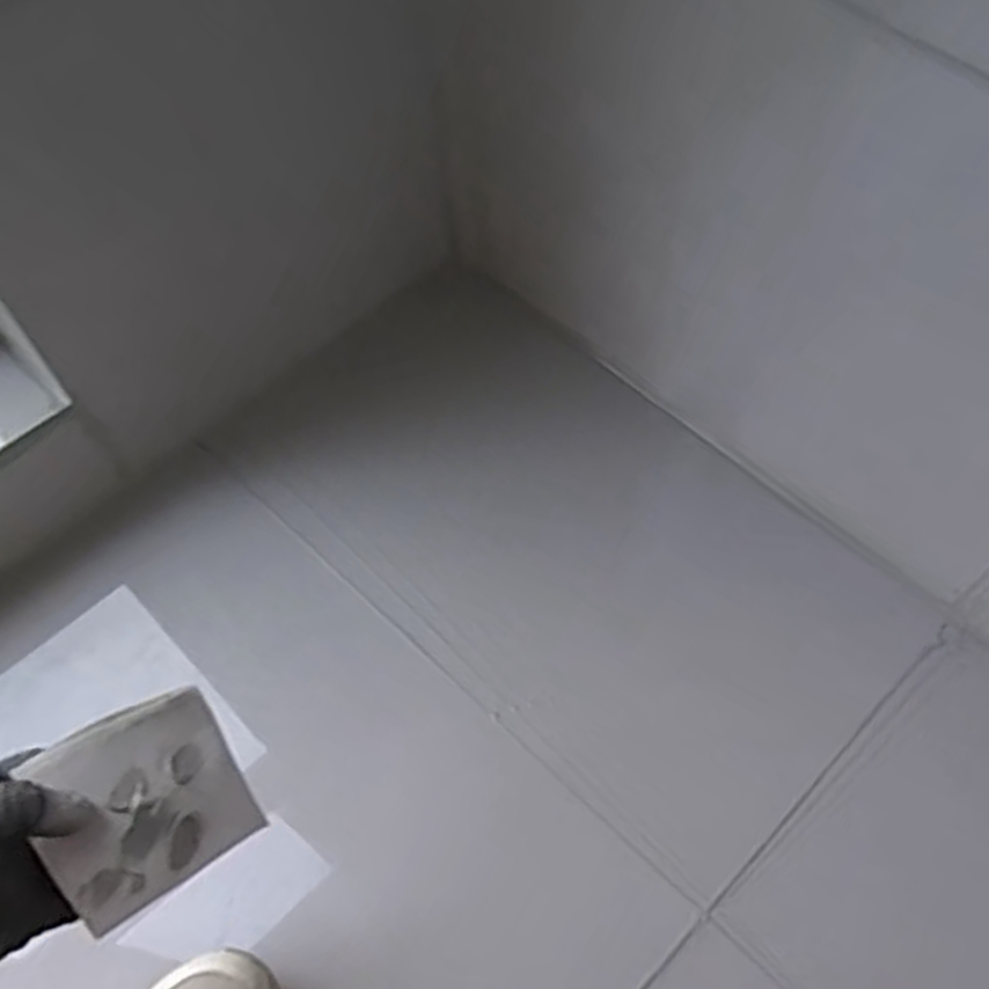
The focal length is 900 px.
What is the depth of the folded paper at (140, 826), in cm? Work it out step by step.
Opposite edges: (38, 859), (233, 755)
Physical size ≈ 10.5 cm
Apparent size = sqrt((233 - 38)^2 + (859 - 755)^2) = 221 px
Distance = focal length * physical size / apparent size = 900 * 10.5 / 221 = 42.8 cm
